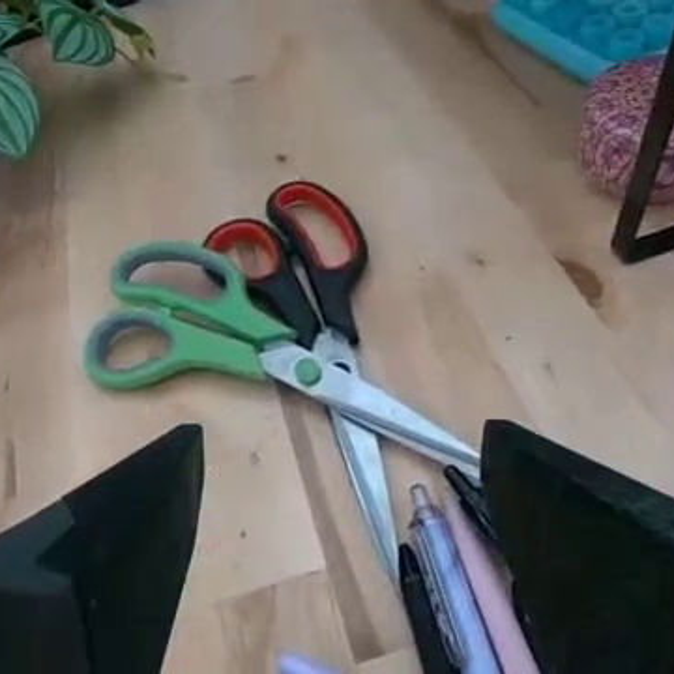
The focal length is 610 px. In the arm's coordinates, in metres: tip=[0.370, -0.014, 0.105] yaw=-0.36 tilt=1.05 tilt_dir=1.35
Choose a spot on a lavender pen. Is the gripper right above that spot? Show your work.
Lavender pen: at (457, 615)
Spot straight below the gripper: (397, 612)
Gap right in the image ~ 0.018 m
Gap up in the image ~ -0.004 m
Image right, in the arm's axes = (cos(yaw), sin(yaw)) = (cos(-0.36), sin(-0.36)) = (0.936, -0.352)
Image up, in the arm's axes = (-sin(yaw), cos(yaw)) = (0.352, 0.936)
Move = gap right * image right + gap up * image up = 0.018 * (0.936, -0.352) + (-0.004) * (0.352, 0.936) = (0.015, -0.010) m
Goal = tip + move = (0.370, -0.014) + (0.015, -0.010) = (0.385, -0.024) m
Distance to move = sqrt(0.015**2 + (-0.010)**2) = 0.018 m
Lined up (within 0.02 m)? 0.018 < 0.02, so yes
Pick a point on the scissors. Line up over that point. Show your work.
Scissors: at (324, 326)
Spot straight below the gripper: (397, 612)
Gap right in the image ~ -0.017 m
Gap up in the image ~ 0.115 m
Image right, in the arm's axes = (cos(yaw), sin(yaw)) = (cos(-0.36), sin(-0.36)) = (0.936, -0.352)
Image up, in the arm's axes = (-sin(yaw), cos(yaw)) = (0.352, 0.936)
Move = gap right * image right + gap up * image up = -0.017 * (0.936, -0.352) + 0.115 * (0.352, 0.936) = (0.025, 0.114) m
Goal = tip + move = (0.370, -0.014) + (0.025, 0.114) = (0.395, 0.100) m
Distance to move = sqrt(0.025**2 + 0.114**2) = 0.117 m
Lined up to begin with (within 0.02 m)? 0.117 >= 0.02, so no
